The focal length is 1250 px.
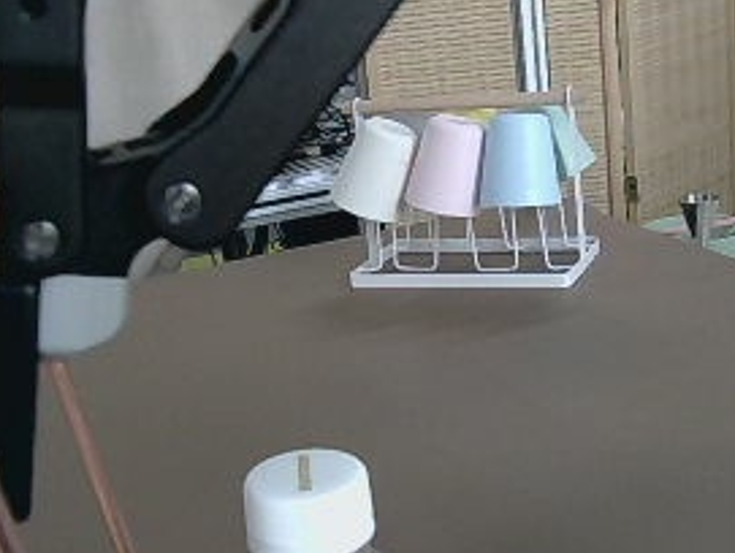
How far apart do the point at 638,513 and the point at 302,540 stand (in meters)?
0.472

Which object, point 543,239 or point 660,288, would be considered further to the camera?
point 543,239

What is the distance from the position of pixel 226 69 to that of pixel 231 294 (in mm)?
1110

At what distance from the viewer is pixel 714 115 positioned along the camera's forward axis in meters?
2.234

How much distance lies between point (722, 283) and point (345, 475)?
88.5cm

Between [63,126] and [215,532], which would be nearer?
[63,126]

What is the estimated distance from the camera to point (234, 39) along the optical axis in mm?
176

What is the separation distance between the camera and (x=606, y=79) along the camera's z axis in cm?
196.2

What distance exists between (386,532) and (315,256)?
0.682 m

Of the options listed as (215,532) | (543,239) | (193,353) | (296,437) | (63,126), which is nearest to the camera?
(63,126)

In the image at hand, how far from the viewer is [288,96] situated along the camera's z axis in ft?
0.548

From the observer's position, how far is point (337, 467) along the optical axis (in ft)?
0.990

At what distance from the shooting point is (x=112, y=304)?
0.572 feet

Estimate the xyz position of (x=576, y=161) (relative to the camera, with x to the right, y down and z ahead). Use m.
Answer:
(0.204, -0.112, 1.221)

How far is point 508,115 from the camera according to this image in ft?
3.823

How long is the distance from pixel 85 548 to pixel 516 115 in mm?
593

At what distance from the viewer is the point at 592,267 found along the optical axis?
121.5cm

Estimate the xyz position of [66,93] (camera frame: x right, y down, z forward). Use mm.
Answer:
(-37, -23, 159)

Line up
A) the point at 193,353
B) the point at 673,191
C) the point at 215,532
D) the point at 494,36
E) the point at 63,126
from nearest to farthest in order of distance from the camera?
the point at 63,126, the point at 215,532, the point at 193,353, the point at 494,36, the point at 673,191

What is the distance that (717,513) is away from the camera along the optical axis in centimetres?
70.9

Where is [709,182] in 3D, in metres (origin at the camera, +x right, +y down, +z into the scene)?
(0.615, -0.168, 2.241)

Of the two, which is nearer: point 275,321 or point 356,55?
point 356,55

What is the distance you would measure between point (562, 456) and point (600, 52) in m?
1.258
